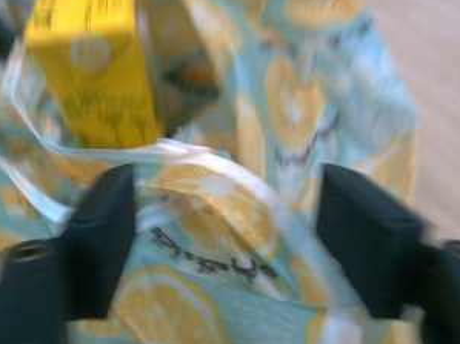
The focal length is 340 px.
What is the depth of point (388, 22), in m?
0.294
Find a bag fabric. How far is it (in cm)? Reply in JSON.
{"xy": [234, 284], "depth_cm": 15.9}
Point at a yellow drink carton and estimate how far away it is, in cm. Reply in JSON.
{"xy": [80, 34], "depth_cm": 11.9}
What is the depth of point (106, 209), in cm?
7.5
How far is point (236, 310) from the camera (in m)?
0.155
